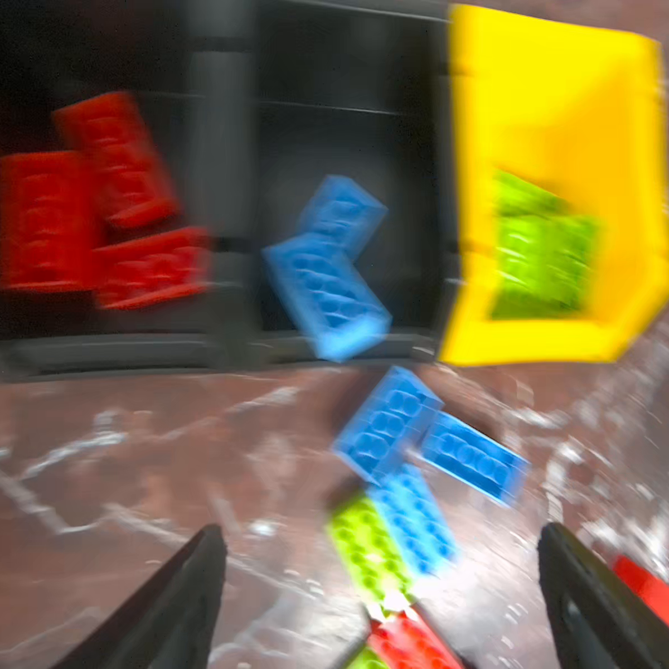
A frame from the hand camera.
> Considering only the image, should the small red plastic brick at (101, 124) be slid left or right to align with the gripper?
Right
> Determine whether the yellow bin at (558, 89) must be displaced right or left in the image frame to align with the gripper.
Left
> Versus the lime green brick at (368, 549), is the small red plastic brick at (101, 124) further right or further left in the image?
Left
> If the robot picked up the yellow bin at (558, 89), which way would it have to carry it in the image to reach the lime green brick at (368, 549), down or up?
Down
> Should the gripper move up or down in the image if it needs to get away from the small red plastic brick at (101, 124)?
Down
